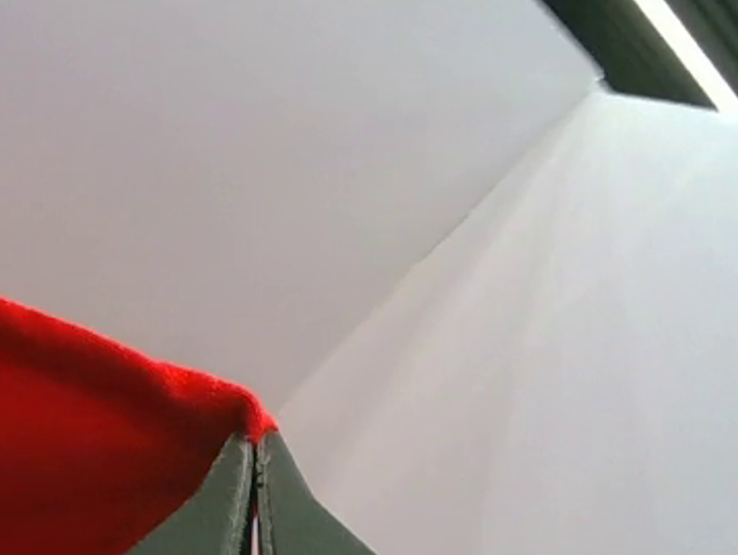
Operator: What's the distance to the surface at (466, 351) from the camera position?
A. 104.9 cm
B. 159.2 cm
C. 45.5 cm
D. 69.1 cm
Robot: D. 69.1 cm
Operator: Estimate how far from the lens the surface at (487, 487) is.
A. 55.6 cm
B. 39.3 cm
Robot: A. 55.6 cm
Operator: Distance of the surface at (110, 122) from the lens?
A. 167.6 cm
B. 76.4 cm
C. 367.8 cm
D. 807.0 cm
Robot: B. 76.4 cm
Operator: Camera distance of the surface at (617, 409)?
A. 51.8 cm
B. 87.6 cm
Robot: A. 51.8 cm
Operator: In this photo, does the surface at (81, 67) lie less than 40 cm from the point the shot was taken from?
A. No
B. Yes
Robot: A. No
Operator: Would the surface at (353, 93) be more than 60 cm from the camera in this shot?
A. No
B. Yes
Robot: B. Yes
